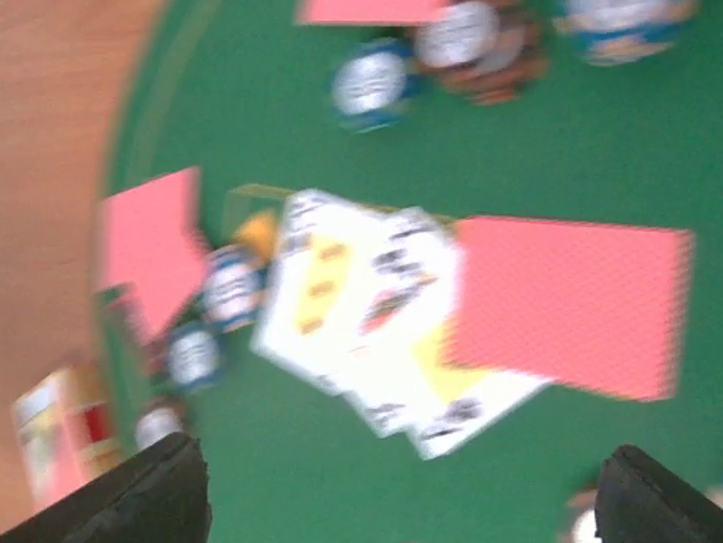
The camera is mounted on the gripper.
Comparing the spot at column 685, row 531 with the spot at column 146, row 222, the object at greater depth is the spot at column 146, row 222.
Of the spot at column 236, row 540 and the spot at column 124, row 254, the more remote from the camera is the spot at column 124, row 254.
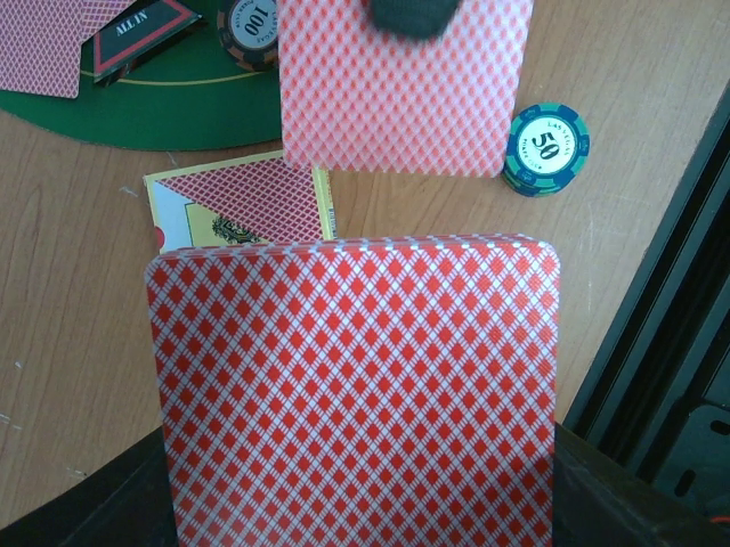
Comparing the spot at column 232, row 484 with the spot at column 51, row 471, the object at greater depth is the spot at column 51, row 471.
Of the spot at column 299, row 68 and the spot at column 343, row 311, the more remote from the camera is the spot at column 299, row 68.
